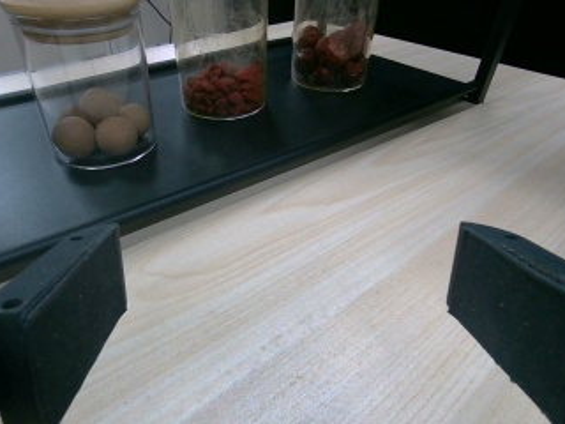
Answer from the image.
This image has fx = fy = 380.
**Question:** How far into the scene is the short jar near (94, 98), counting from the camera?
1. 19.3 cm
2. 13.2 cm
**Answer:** 1

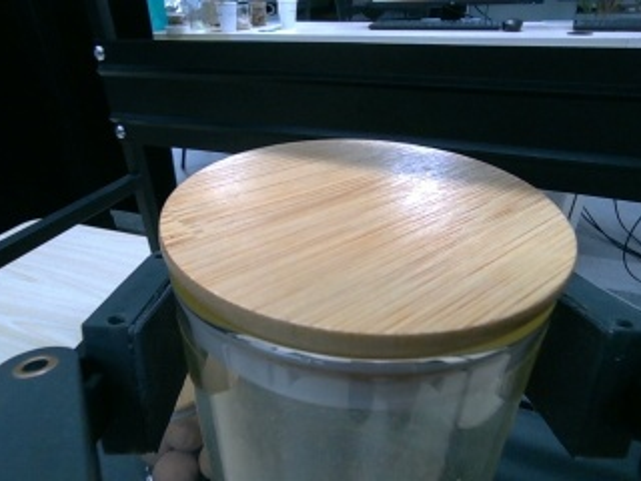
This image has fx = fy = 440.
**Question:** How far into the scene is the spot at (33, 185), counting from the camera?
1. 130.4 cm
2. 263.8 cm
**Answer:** 1

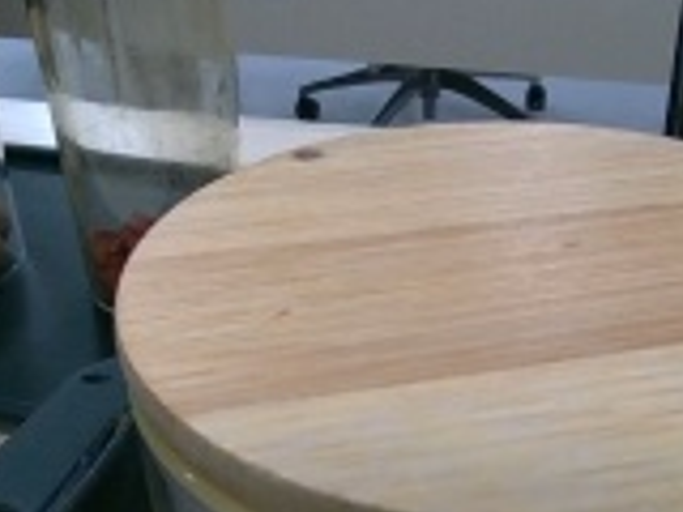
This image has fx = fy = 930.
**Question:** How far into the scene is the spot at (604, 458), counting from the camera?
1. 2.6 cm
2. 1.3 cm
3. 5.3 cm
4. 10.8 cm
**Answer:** 3

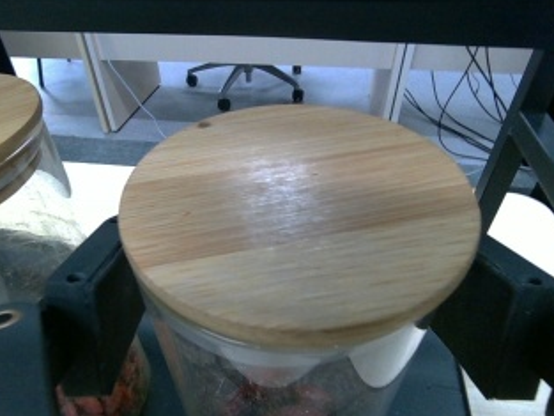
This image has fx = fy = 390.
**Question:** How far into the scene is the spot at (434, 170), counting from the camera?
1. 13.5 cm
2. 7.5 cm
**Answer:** 2

